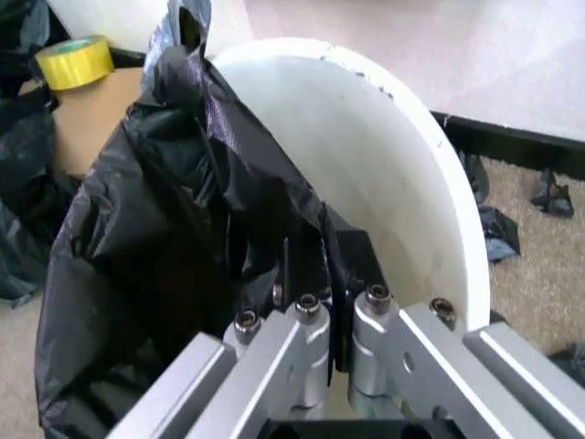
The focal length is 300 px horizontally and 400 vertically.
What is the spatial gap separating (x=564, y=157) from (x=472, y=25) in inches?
8.53

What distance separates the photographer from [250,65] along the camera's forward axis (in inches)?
9.43

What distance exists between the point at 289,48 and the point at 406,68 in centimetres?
25.3

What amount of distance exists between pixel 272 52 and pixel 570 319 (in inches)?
17.33

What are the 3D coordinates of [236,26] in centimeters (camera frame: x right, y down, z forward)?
(-8.4, -23.4, 47.4)

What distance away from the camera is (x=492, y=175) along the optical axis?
45.6 centimetres

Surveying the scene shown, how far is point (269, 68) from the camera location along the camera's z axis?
0.780 ft

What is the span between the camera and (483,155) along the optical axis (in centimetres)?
46.3

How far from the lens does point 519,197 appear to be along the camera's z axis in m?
0.44

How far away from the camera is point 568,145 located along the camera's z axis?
40.1cm

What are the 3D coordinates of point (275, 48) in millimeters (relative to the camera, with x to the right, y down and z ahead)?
(-10, -103, 234)

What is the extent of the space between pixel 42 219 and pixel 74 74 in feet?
0.69

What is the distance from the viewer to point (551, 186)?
42.8 cm

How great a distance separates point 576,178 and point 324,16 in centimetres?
40.7

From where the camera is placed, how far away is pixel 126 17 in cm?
53.8

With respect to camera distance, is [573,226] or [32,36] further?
[32,36]

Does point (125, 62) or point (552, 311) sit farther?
point (125, 62)

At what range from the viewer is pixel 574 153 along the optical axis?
0.41 metres

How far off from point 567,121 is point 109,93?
2.406ft

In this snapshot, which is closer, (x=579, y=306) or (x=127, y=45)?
(x=579, y=306)

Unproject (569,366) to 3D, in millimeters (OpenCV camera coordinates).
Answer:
(319, 123, 333)
